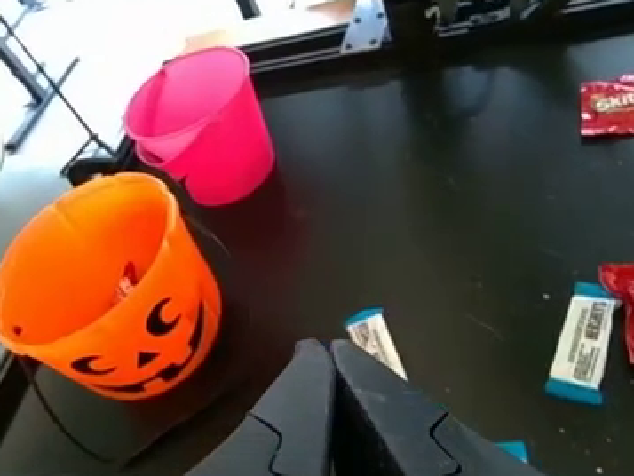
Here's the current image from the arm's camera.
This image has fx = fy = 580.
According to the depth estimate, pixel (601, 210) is 0.477m from the camera.
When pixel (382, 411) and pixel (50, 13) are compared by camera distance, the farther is pixel (50, 13).
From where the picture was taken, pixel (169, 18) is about 3.060m away.
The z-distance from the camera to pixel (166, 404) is 0.485m.
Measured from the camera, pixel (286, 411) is 0.074m away.
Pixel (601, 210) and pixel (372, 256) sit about 0.183m from each other.
